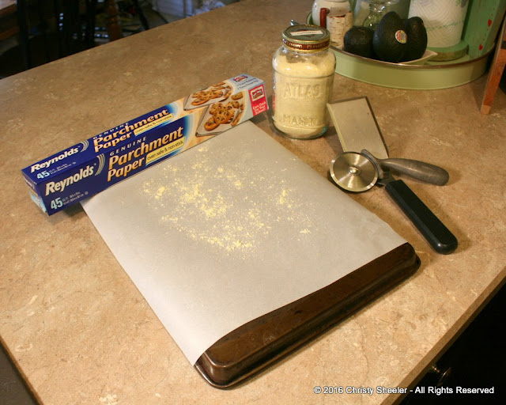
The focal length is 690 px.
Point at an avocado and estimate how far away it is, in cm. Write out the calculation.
Position in the image: (390, 38)
Edge pixels: (390, 11), (390, 61)
Apparent size = 61 − 11 = 50 px
Physical size ≈ 7.1 cm
Distance from the camera = focal length × physical size ÷ apparent size = 690 × 7.1 ÷ 50 = 98.0 cm
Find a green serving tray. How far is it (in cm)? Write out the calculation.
Position in the image: (410, 71)
Edge pixels: (336, 66), (481, 74)
Apparent size = √((481 − 336)² + (74 − 66)²) = 145 px
Physical size ≈ 22.1 cm
Distance from the camera = focal length × physical size ÷ apparent size = 690 × 22.1 ÷ 145 = 105.2 cm
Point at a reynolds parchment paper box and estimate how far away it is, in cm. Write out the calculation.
Position in the image: (142, 143)
Edge pixels: (31, 193), (263, 86)
Apparent size = √((263 − 31)² + (193 − 86)²) = 255 px
Physical size ≈ 31.7 cm
Distance from the camera = focal length × physical size ÷ apparent size = 690 × 31.7 ÷ 255 = 85.8 cm
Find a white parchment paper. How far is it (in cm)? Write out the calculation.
Position in the image: (232, 233)
Edge pixels: (106, 240), (386, 224)
Apparent size = √((386 − 106)² + (240 − 224)²) = 280 px
Physical size ≈ 31.9 cm
Distance from the camera = focal length × physical size ÷ apparent size = 690 × 31.9 ÷ 280 = 78.6 cm
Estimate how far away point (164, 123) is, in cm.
86.7
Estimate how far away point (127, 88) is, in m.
1.065
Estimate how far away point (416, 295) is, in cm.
74.8
